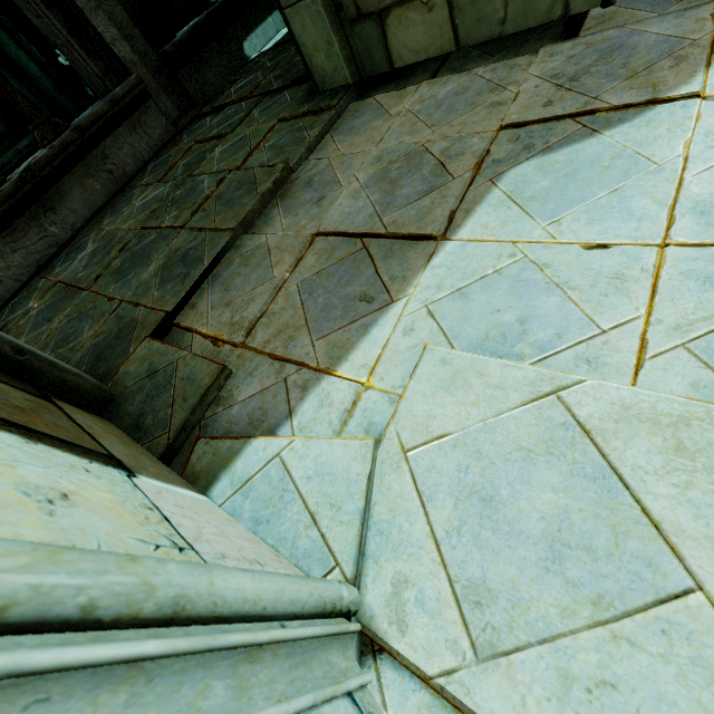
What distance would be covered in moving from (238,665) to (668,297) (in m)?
1.61

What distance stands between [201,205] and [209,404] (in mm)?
2250

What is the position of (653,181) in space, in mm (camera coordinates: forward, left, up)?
(1514, -1256, 745)

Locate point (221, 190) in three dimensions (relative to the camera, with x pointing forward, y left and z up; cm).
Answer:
(327, 124, 153)

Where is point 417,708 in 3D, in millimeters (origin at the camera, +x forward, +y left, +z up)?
(929, -158, -916)

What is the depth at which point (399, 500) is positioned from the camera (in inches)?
46.0

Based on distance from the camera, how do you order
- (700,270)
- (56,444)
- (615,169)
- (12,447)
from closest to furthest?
1. (12,447)
2. (56,444)
3. (700,270)
4. (615,169)

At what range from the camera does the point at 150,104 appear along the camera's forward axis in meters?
4.78

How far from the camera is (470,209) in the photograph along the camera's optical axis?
6.24ft

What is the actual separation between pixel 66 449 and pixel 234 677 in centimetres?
86

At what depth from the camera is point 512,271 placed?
5.12 ft

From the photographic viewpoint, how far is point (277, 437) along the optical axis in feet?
4.83

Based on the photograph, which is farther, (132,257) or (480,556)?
(132,257)

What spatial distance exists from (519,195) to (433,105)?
138 centimetres

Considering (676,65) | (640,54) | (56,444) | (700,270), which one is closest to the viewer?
(56,444)

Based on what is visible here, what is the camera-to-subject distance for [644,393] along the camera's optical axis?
1042 mm

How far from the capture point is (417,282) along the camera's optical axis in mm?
1765

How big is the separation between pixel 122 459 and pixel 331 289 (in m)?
1.26

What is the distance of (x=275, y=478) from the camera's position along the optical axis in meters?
1.37

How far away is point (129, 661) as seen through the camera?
17.8 inches

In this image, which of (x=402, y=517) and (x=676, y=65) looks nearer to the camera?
(x=402, y=517)

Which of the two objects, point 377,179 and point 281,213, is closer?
point 377,179

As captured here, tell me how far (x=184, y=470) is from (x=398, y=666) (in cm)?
113
